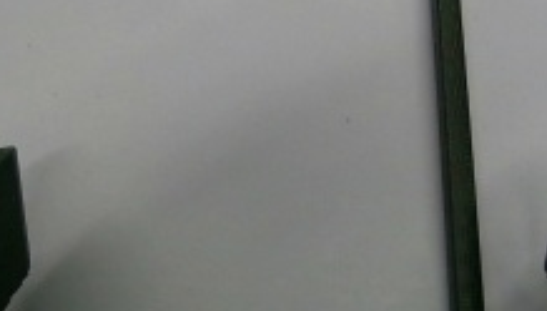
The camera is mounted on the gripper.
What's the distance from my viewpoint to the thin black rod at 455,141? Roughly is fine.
11 cm.
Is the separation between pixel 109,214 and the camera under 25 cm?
Yes.
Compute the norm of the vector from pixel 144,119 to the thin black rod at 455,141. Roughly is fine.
6 cm.
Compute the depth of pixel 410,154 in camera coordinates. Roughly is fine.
11 cm.
